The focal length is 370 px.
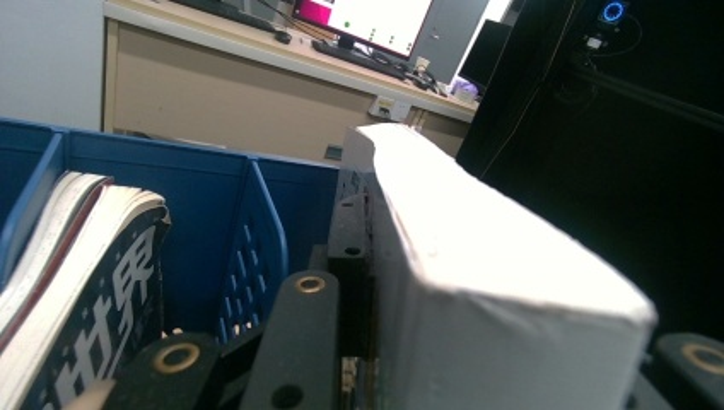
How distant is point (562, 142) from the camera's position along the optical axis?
1.47m

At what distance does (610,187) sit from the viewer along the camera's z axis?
1.29 m

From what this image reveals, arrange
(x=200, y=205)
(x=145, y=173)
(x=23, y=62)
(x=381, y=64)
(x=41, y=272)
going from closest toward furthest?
1. (x=41, y=272)
2. (x=145, y=173)
3. (x=200, y=205)
4. (x=23, y=62)
5. (x=381, y=64)

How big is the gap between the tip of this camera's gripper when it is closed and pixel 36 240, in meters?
0.12

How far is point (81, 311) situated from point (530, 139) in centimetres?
163.2

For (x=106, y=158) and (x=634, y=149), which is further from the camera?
(x=634, y=149)

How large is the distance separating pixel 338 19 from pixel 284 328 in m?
1.83

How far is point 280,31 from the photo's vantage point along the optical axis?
1.41 m

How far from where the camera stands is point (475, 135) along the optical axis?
151.1cm

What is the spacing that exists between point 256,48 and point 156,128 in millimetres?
455

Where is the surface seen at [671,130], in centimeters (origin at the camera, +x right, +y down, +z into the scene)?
(95.0, -22.8, 113.0)

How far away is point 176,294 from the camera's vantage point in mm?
232

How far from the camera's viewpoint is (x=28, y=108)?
3.626 feet

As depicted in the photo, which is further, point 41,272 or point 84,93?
point 84,93

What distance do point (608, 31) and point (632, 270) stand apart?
2.747ft

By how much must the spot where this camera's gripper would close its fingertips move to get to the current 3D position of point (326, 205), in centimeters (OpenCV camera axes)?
(-3.3, -0.7, 13.0)

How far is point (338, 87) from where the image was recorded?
145.1cm

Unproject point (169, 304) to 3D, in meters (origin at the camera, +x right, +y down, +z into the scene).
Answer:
(-0.123, 0.064, 0.235)

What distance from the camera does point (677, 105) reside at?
110.3 cm

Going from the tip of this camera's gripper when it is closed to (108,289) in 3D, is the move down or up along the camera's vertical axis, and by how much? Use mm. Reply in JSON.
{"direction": "down", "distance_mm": 24}

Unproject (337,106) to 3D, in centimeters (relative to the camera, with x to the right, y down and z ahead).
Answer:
(-10.4, -39.6, 149.7)

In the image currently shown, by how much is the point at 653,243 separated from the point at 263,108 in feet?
4.58

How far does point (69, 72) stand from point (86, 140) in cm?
124.1

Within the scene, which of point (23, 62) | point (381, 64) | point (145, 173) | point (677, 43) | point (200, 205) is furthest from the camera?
point (381, 64)

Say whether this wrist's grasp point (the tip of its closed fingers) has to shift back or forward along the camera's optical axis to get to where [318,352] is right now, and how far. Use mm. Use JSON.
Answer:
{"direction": "back", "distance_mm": 54}

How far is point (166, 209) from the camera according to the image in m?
0.17

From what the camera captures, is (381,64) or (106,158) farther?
(381,64)
